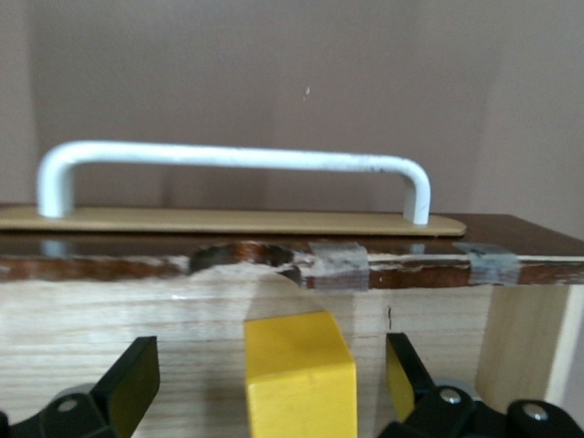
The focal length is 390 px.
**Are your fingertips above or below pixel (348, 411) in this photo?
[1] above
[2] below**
1

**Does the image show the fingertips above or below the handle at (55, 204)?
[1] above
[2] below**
2

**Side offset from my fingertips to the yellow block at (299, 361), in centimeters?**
1.1 cm to the right

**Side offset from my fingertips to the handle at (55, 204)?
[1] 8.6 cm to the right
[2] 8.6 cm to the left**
2

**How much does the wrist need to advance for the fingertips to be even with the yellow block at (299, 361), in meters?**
0.009 m

